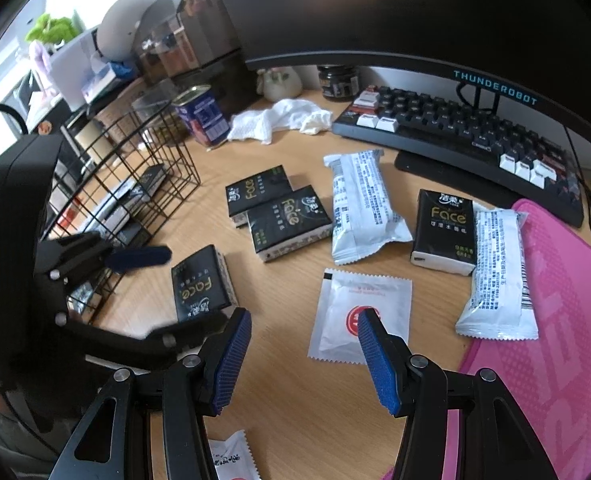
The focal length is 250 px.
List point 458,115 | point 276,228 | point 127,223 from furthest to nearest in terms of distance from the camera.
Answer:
point 127,223
point 458,115
point 276,228

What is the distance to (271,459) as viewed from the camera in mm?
106

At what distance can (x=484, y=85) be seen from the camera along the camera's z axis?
11.6cm

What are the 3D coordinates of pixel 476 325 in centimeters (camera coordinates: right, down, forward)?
(10.4, 4.8, 10.7)

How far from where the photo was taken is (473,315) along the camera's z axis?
0.365 feet

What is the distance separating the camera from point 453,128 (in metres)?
0.198

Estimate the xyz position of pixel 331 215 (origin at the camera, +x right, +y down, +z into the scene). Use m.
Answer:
(0.029, -0.020, 0.203)

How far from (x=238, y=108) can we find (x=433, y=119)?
322 millimetres

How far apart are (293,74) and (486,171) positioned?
32.8cm

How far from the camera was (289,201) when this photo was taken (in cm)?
19.7

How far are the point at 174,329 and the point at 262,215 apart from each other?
0.369 ft

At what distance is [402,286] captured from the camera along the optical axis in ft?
0.498

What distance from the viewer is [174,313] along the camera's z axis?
18.6 centimetres

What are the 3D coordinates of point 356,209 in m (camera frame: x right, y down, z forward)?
(0.044, -0.023, 0.175)

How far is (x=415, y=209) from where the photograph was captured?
0.186 meters

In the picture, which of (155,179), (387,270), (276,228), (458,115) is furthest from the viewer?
(155,179)

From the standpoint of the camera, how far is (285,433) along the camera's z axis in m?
0.116

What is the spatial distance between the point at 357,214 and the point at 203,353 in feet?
0.444

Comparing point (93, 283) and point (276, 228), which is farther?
point (93, 283)

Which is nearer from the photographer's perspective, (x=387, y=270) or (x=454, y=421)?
(x=454, y=421)

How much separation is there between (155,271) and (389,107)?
0.312 meters

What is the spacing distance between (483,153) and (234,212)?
0.242 m
